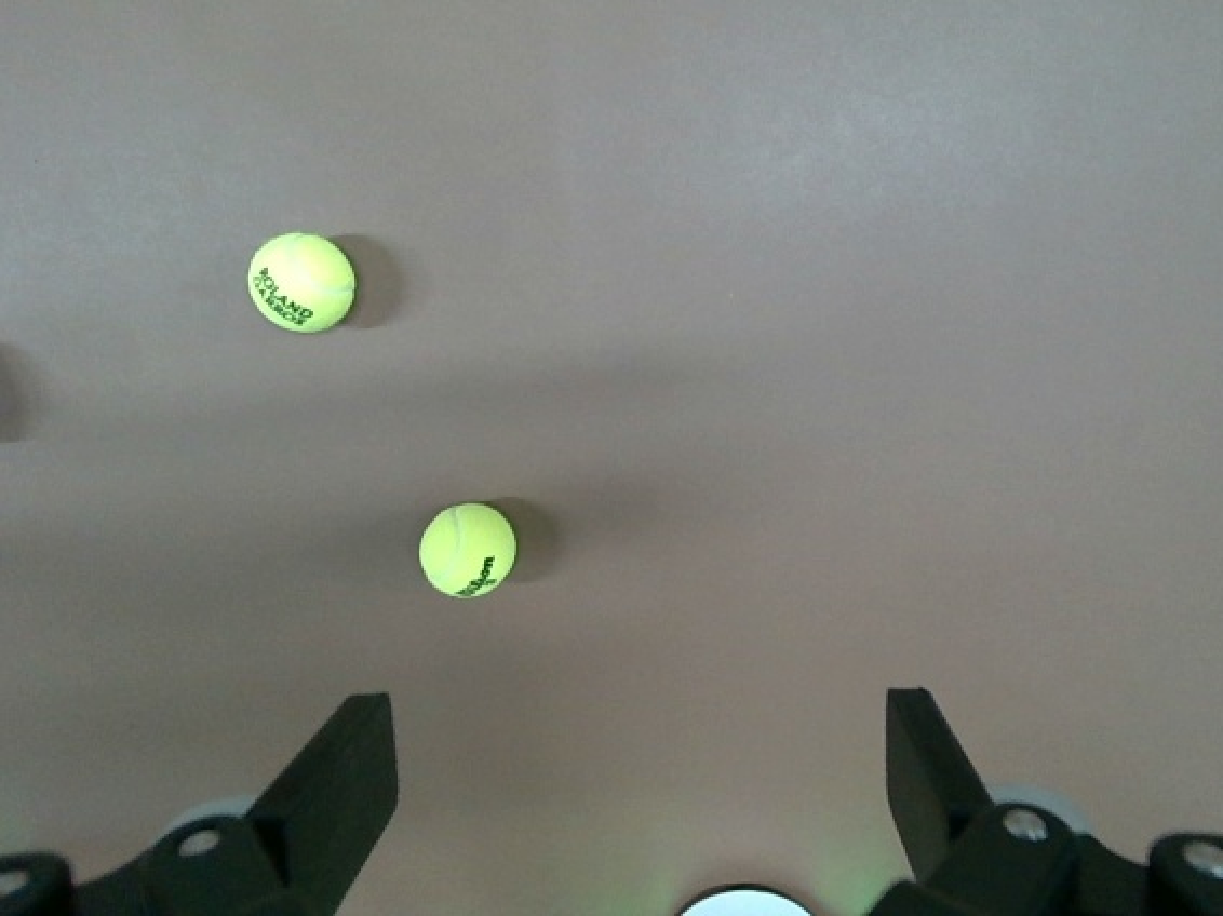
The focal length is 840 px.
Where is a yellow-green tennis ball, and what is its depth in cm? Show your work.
Location: (299, 273)
Edges: (301, 234), (301, 331)
Size in the image = 331 - 234 = 97 px
Real size: about 6.6 cm
Distance from the camera = focal length * real size / size in the image = 840 * 6.6 / 97 = 57.2 cm
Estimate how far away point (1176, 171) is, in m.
0.579
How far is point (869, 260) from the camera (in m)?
0.598
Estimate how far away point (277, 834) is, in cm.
11.2
